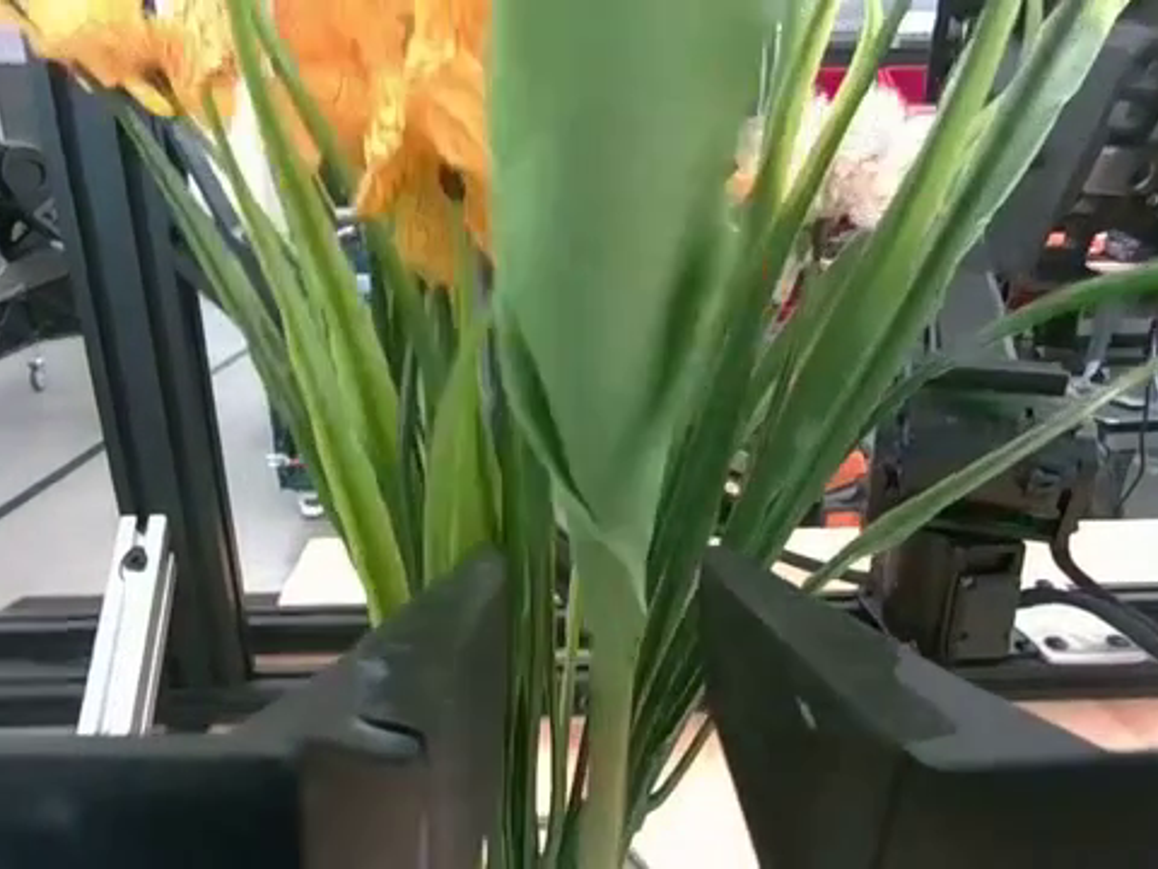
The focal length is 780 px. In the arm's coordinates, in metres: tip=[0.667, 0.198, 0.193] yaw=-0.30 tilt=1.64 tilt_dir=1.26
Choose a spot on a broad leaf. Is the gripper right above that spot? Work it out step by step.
Broad leaf: at (604, 363)
Spot straight below the gripper: (615, 714)
Gap right in the image ≈ -0.001 m
Gap up in the image ≈ -0.011 m (as if seen from straight overhead; perspective puts the point's pixel above the landing spot)
Image right, in the arm's axes = (cos(yaw), sin(yaw)) = (cos(-0.30), sin(-0.30)) = (0.955, -0.296)
Image up, in the arm's axes = (-sin(yaw), cos(yaw)) = (0.296, 0.955)
Move = gap right × image right + gap up × image up = -0.001 × (0.955, -0.296) + (-0.011) × (0.296, 0.955) = (-0.004, -0.010) m
New position = tip + move = (0.667, 0.198) + (-0.004, -0.010) = (0.663, 0.188) m
Distance to move = √((-0.004)² + (-0.010)²) = 0.011 m
Lined up (within 0.02 m)? 0.011 < 0.02, so yes
